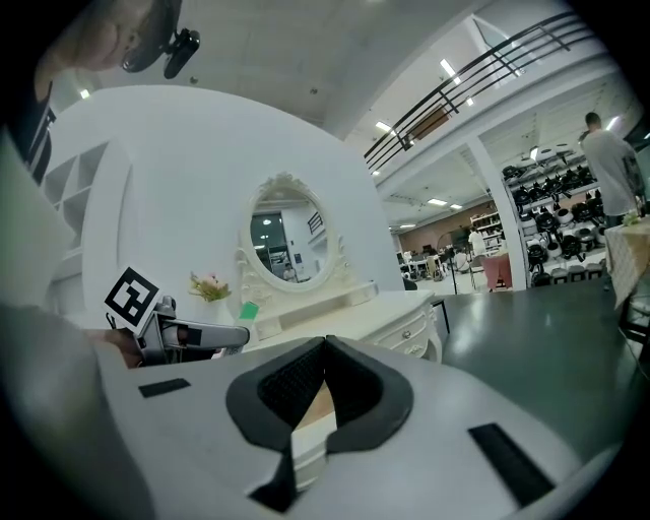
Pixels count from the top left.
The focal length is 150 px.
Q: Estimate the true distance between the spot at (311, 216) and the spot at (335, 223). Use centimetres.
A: about 16.0 centimetres
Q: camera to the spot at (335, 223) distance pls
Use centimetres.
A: about 95.8 centimetres
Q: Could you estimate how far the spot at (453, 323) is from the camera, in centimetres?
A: about 148.4 centimetres
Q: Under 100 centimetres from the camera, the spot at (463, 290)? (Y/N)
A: N
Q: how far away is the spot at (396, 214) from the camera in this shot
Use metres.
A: about 4.360 metres
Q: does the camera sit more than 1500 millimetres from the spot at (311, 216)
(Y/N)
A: N
